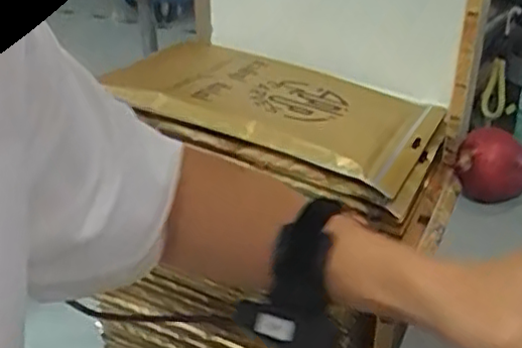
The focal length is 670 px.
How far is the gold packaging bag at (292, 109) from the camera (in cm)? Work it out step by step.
Opposite edges: (102, 75), (415, 164)
Physical size ≈ 36.3 cm
Apparent size = √((415 − 102)² + (164 − 75)²) = 325 px
Depth = focal length × physical size / apparent size = 670 × 36.3 / 325 = 74.8 cm
